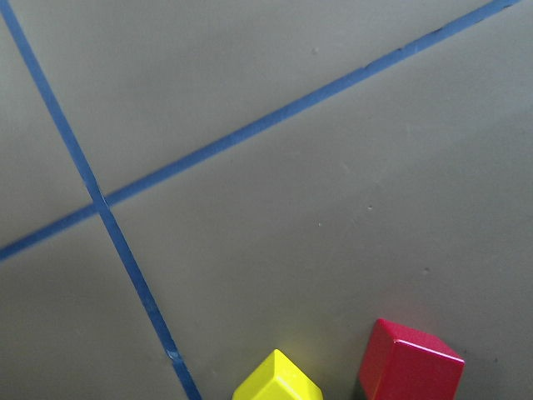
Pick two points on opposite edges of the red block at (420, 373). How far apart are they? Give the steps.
Actual span ≈ 6.5 cm
Endpoints: (364, 355), (457, 385)
Span in the image = sqrt((457 - 364)^2 + (385 - 355)^2) = 98 px
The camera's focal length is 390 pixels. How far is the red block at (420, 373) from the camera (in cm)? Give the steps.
Depth = focal length * actual span / span in the image = 390 * 6.5 / 98 = 25.9 cm
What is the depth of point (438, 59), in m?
0.30
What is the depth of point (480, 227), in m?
0.30
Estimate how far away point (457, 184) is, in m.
0.30
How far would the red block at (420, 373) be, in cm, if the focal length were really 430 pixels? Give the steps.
Depth = focal length * actual span / span in the image = 430 * 6.5 / 98 = 28.5 cm
